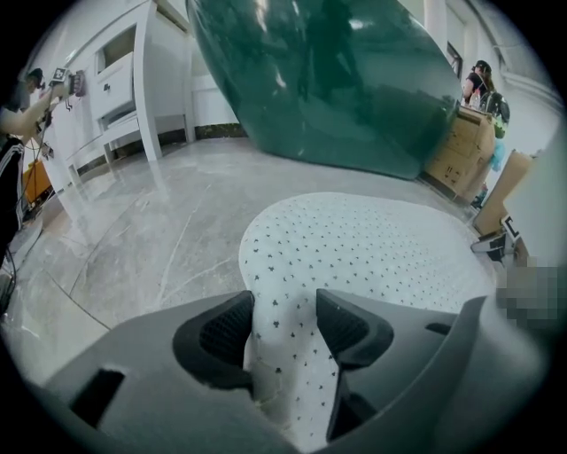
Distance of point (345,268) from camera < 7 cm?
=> no
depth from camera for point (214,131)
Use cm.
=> Maybe 70.4 cm.
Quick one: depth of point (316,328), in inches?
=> Close to 3.5 in.
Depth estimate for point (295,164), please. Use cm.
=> Depth: 38.7 cm.
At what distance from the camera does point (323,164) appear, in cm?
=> It's 40.8 cm away.
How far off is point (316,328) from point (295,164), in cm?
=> I'd say 40.2 cm.
